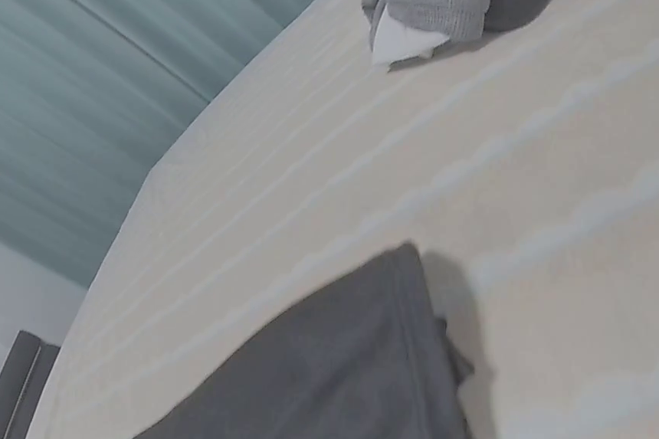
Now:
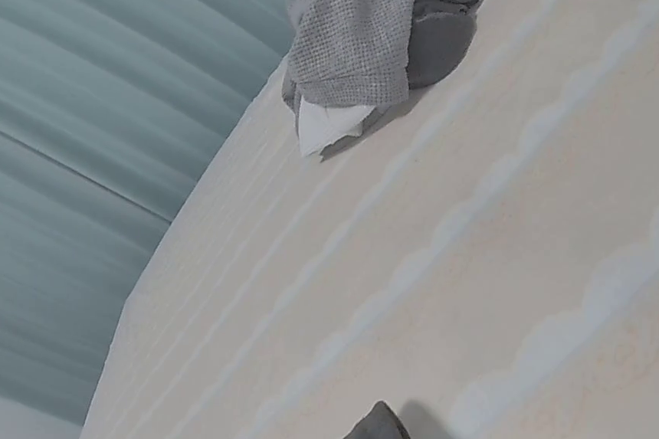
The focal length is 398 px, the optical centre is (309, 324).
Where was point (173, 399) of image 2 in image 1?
[207, 256]
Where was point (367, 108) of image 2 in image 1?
[442, 37]
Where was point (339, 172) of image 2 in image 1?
[403, 85]
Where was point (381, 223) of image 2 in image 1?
[435, 134]
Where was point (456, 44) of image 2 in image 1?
[533, 4]
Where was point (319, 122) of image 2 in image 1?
[396, 38]
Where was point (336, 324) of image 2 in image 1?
[381, 204]
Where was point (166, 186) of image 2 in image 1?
[209, 64]
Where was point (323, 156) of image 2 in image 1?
[391, 68]
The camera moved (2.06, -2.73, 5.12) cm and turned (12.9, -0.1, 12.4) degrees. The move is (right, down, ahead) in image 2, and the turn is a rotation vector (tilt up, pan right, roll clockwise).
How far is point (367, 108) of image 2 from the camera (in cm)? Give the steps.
In image 1: (442, 37)
Lens distortion: too large to triangulate
Estimated depth: about 24.4 cm
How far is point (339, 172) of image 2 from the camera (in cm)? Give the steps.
In image 1: (403, 85)
Lens distortion: too large to triangulate
Estimated depth: about 28.7 cm
